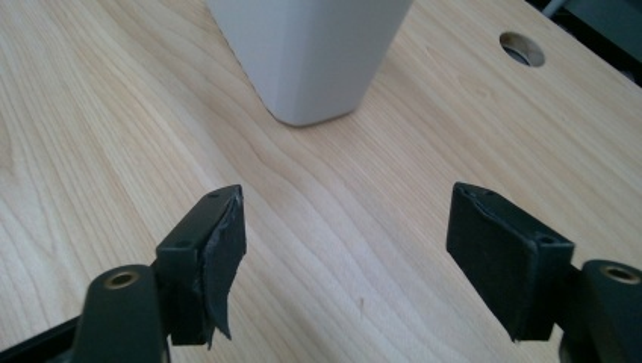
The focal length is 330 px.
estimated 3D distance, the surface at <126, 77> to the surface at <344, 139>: 140 millimeters
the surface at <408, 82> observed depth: 257 millimeters
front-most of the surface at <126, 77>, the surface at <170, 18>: the surface at <126, 77>
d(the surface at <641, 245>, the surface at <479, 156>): 128 millimeters
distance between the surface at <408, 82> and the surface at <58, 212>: 237 millimeters
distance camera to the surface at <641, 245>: 230 millimeters
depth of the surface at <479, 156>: 236 millimeters
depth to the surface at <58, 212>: 156 millimeters
